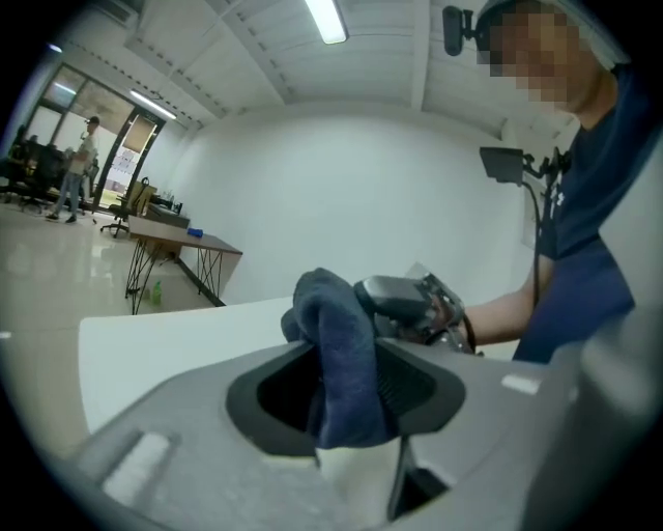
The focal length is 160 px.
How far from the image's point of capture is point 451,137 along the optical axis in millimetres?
1015

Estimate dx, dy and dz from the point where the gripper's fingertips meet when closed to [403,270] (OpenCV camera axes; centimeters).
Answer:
(44.2, -0.6, 94.4)

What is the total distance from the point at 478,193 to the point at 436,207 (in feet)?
1.353

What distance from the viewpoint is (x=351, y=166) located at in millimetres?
1223

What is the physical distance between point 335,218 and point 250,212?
0.930m

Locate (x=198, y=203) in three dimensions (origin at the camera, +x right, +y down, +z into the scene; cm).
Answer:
(-206.0, -87.3, 174.8)

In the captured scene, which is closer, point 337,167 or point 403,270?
point 403,270

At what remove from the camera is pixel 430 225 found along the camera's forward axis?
103.1 cm

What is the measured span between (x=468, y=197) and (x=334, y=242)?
3.704 ft

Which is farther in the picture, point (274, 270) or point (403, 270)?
point (274, 270)

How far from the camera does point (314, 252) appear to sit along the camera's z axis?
48.31 inches

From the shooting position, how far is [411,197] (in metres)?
1.081

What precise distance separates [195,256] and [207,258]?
512mm

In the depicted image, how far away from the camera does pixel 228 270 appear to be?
1447 millimetres

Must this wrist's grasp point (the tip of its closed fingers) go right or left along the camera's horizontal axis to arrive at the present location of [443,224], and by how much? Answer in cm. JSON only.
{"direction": "right", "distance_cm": 75.5}

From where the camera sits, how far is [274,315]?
0.539 meters

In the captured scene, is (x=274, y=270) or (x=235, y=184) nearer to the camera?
(x=274, y=270)

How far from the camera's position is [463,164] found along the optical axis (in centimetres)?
98.0

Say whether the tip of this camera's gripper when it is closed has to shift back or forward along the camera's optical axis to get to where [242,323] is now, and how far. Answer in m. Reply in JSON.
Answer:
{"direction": "forward", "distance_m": 0.302}

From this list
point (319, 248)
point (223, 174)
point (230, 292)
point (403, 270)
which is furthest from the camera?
point (223, 174)

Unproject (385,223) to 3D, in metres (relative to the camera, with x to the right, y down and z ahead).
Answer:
(0.344, -0.296, 1.114)

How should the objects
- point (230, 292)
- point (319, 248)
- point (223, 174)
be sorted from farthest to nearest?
point (223, 174), point (230, 292), point (319, 248)

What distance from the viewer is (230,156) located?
1677 millimetres

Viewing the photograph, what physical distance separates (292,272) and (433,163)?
1.486 metres

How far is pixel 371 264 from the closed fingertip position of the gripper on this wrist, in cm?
102.9

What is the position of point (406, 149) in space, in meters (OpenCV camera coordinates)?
(0.579, -0.982, 1.117)

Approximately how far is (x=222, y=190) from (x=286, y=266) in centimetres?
146.3
